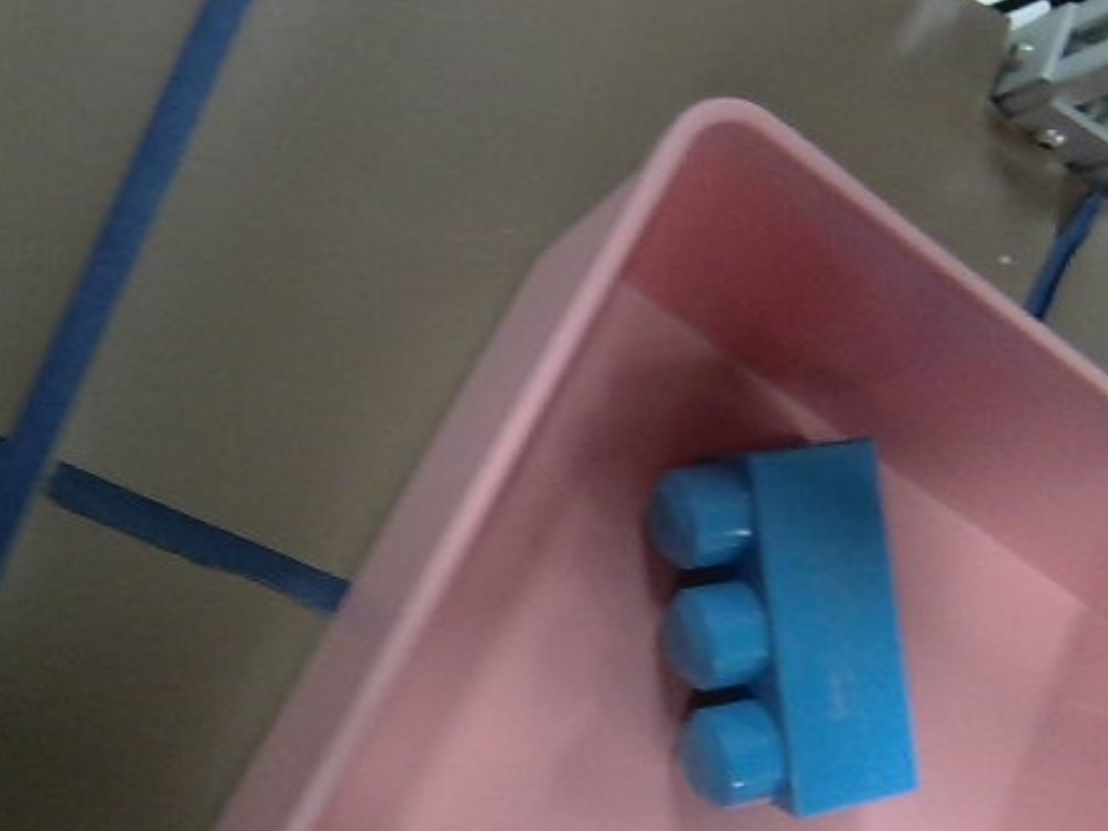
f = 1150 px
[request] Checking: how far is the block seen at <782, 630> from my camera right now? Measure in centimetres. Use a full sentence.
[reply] In this image, the depth of the block seen at <782, 630> is roughly 30.7 centimetres.
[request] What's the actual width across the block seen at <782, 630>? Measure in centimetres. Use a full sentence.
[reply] To grasp the block seen at <782, 630>, the gripper must open about 6.4 centimetres.
